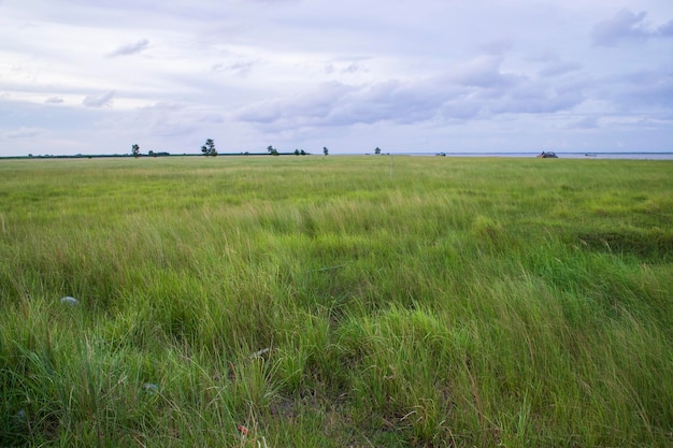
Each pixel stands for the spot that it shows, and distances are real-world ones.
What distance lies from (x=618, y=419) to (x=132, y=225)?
7.96m

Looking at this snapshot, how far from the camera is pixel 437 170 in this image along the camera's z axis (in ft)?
93.2

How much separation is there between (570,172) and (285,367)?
27377 mm

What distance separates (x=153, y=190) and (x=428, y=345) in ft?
53.5

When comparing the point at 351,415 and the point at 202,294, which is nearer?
the point at 351,415

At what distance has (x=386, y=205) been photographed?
992 centimetres

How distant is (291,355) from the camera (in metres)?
2.97

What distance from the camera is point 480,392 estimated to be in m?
2.51

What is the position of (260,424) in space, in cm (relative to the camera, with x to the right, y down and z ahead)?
(-46, 122, 234)

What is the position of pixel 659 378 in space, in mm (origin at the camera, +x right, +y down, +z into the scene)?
(2158, 1034, 2586)

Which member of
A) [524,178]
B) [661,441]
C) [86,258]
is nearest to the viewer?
[661,441]

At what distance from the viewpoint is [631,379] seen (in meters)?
2.56

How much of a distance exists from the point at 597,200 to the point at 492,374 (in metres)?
10.9

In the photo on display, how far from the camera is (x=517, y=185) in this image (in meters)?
16.1

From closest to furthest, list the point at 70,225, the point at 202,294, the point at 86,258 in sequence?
1. the point at 202,294
2. the point at 86,258
3. the point at 70,225

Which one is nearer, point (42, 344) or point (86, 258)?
point (42, 344)

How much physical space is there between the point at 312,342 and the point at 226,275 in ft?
5.14

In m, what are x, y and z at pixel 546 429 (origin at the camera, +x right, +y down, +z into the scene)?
(1.20, 1.18, 2.22)

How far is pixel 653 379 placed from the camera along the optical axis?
99.8 inches

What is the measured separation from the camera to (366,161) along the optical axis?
2159 inches

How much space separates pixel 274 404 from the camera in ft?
8.57

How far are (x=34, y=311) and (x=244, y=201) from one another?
29.5ft

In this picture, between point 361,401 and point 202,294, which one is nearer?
point 361,401
